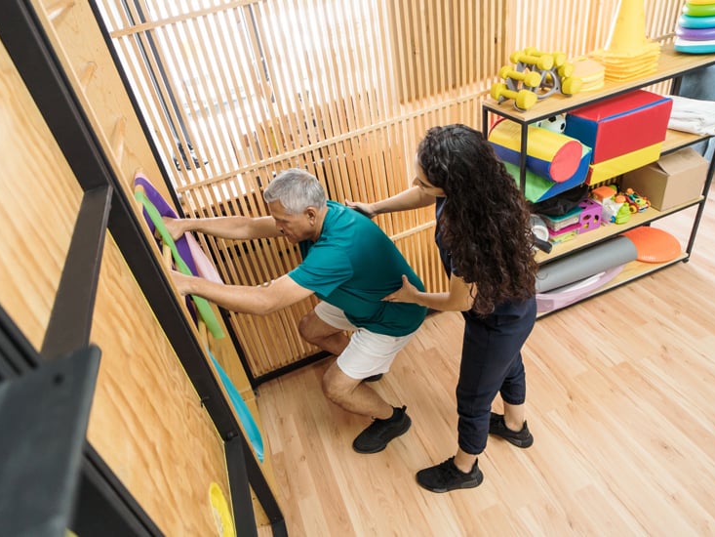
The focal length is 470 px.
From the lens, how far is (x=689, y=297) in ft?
9.01

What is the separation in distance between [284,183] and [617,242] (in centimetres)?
213

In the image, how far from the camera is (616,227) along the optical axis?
9.06 feet

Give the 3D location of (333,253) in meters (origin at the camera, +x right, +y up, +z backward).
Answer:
(-0.09, 0.06, -1.77)

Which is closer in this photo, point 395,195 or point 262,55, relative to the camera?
point 262,55

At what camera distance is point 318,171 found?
88.7 inches

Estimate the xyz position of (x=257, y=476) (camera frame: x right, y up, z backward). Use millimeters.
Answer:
(-352, -727, -1641)

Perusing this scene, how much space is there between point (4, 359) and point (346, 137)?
198cm

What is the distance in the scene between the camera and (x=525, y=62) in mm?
2203

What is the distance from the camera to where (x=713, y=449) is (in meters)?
2.02

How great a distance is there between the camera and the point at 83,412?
29 centimetres

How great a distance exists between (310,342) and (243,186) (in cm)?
89

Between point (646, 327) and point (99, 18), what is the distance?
2914mm

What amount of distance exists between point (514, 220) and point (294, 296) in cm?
80

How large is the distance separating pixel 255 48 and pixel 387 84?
0.63 m

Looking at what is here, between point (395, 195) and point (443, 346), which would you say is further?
point (443, 346)

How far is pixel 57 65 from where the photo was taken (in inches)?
29.0

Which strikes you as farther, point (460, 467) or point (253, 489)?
point (460, 467)

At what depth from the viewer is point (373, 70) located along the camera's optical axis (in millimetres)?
2145

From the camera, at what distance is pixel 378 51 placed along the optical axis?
2.11 m

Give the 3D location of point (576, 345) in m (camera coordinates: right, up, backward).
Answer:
(1.18, -0.41, -2.59)

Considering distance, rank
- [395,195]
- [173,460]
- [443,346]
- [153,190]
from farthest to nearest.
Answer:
1. [443,346]
2. [395,195]
3. [153,190]
4. [173,460]

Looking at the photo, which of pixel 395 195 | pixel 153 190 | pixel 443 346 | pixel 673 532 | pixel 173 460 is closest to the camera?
pixel 173 460
